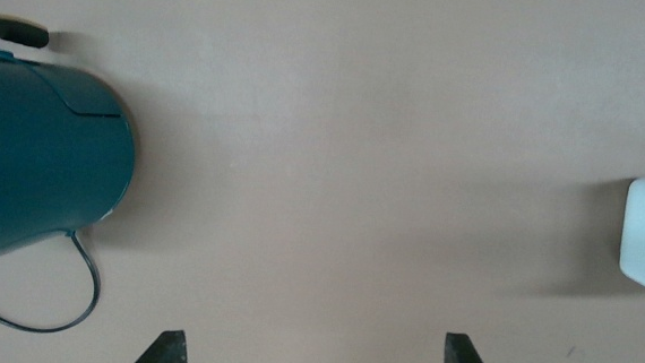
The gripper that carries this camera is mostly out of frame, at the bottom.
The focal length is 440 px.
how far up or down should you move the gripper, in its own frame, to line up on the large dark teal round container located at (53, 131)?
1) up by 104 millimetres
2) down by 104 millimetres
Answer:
1
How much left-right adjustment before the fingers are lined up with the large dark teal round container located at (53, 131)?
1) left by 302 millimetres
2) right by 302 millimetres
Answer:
1
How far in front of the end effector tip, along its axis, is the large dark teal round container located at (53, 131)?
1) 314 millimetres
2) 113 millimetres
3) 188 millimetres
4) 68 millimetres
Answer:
1
